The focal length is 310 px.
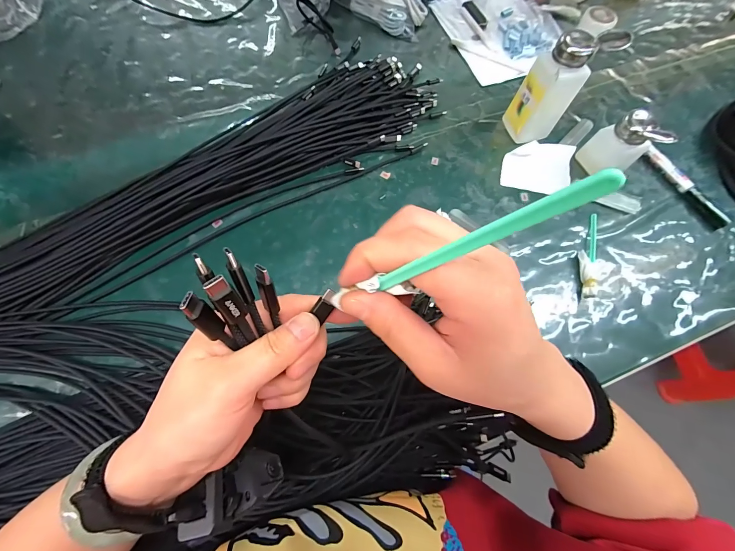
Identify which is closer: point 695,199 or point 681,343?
point 681,343

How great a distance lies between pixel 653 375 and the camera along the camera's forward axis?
115.7 centimetres

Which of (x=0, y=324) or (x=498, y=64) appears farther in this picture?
(x=498, y=64)

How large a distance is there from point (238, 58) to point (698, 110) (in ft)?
2.402

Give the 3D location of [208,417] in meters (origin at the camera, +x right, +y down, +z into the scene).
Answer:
(-0.069, 0.062, 0.134)

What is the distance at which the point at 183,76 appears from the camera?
0.484 meters

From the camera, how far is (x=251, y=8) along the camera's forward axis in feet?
1.768

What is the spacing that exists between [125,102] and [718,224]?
2.749 ft

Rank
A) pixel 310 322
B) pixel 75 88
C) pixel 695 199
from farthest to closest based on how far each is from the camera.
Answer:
pixel 75 88 → pixel 695 199 → pixel 310 322

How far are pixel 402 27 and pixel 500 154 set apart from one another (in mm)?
287

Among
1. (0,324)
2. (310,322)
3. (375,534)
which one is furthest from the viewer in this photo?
(0,324)

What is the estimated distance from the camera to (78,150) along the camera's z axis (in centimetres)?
42.7

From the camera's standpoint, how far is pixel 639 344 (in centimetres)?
35.5

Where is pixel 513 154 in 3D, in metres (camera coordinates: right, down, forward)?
(0.205, -0.171, 0.438)

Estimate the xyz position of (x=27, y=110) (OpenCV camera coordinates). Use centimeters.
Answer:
(-48.8, -23.7, 44.5)

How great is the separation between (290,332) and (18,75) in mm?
669

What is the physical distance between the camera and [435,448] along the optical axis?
0.301 metres

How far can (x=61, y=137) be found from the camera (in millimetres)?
433

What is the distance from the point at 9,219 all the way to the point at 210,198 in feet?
0.819

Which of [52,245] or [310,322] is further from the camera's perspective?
[52,245]

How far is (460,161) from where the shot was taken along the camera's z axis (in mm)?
437

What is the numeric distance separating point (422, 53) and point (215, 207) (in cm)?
42.4

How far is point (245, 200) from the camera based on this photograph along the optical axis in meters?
0.398
